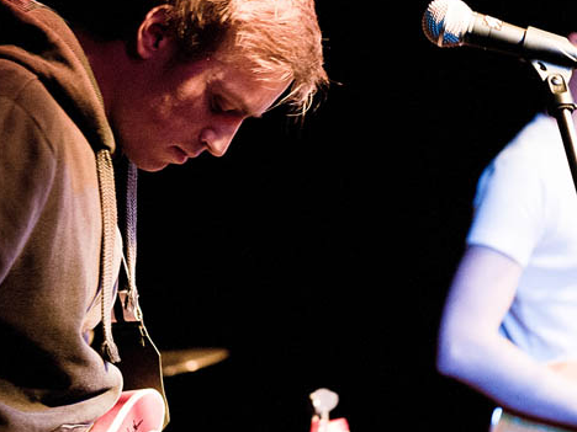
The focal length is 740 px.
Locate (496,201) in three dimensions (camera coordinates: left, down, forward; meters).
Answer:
(-0.62, -0.04, 2.20)

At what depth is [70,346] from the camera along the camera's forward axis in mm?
1309

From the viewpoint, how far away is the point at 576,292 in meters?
2.15

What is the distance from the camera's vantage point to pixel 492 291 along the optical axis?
6.98ft

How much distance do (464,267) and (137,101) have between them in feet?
3.73

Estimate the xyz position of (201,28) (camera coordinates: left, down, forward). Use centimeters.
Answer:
(16, -35, 141)

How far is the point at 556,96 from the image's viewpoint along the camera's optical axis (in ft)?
4.33

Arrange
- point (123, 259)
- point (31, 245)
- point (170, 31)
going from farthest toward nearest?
point (123, 259) > point (170, 31) > point (31, 245)

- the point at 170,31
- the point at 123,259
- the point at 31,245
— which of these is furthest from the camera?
the point at 123,259

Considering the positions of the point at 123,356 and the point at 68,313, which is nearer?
the point at 68,313

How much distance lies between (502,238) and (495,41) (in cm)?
94

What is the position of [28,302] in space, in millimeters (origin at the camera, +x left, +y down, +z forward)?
(416, 139, 1218)

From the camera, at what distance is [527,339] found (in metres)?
2.15

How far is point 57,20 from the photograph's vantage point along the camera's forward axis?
1.40 m

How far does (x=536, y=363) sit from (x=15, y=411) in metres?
1.41

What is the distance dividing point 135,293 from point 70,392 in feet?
1.57

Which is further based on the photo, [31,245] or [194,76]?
[194,76]

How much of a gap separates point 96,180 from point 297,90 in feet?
1.59

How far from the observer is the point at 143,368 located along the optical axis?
1881 millimetres

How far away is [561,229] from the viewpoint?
219 centimetres

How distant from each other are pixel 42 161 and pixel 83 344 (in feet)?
1.22

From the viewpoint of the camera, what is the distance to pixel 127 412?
63.5 inches

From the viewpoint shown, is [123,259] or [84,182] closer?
[84,182]
